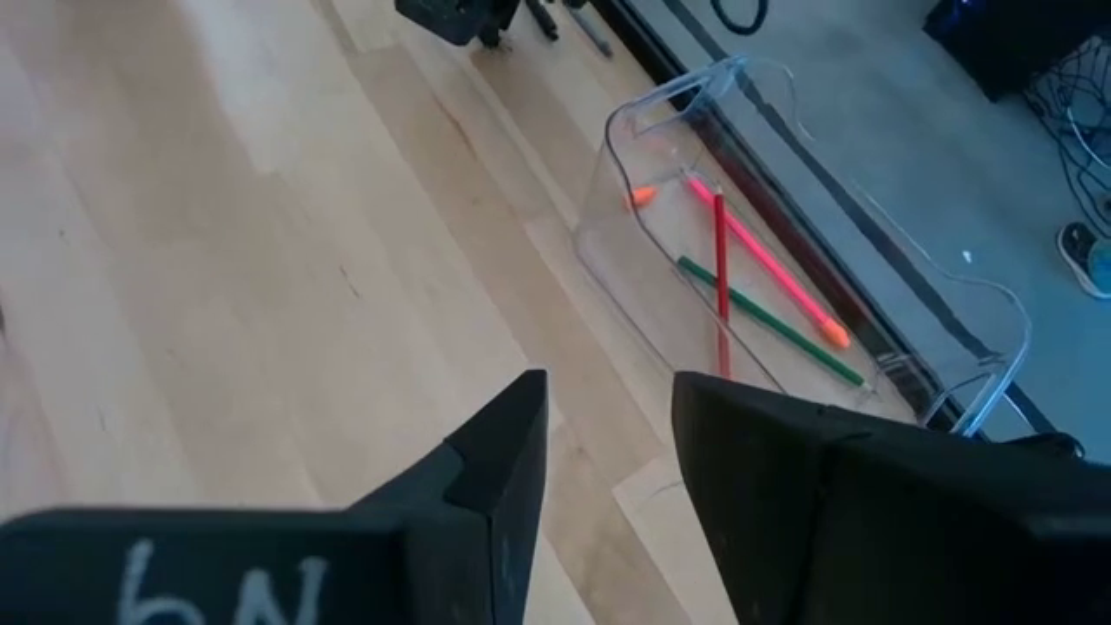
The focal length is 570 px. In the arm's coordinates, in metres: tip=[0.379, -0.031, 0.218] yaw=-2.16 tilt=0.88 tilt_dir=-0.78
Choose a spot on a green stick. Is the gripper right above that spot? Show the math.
Green stick: pixel (700, 271)
Where the gripper would land: (483, 543)
Offset right in the image ≈ 0.147 m
Offset up in the image ≈ 0.190 m
Image right, in the arm's axes = (cos(yaw), sin(yaw)) = (cos(-2.16), sin(-2.16)) = (-0.556, -0.831)
Image up, in the arm's axes = (-sin(yaw), cos(yaw)) = (0.831, -0.556)
Move = offset right · image right + offset up · image up = 0.147 · (-0.556, -0.831) + 0.190 · (0.831, -0.556) = (0.076, -0.228) m
Target = tip + move = (0.379, -0.031) + (0.076, -0.228) = (0.455, -0.259) m
Length of the move = √(0.076² + (-0.228)²) = 0.240 m
Lined up (within 0.02 m)? 0.240 ≥ 0.02, so no
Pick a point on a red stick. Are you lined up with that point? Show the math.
Red stick: pixel (719, 198)
Where the gripper would land: (483, 543)
Offset right in the image ≈ 0.168 m
Offset up in the image ≈ 0.256 m
Image right, in the arm's axes = (cos(yaw), sin(yaw)) = (cos(-2.16), sin(-2.16)) = (-0.556, -0.831)
Image up, in the arm's axes = (-sin(yaw), cos(yaw)) = (0.831, -0.556)
Move = offset right · image right + offset up · image up = 0.168 · (-0.556, -0.831) + 0.256 · (0.831, -0.556) = (0.119, -0.282) m
Target = tip + move = (0.379, -0.031) + (0.119, -0.282) = (0.498, -0.313) m
Length of the move = √(0.119² + (-0.282)²) = 0.306 m
Lined up (within 0.02 m)? 0.306 ≥ 0.02, so no
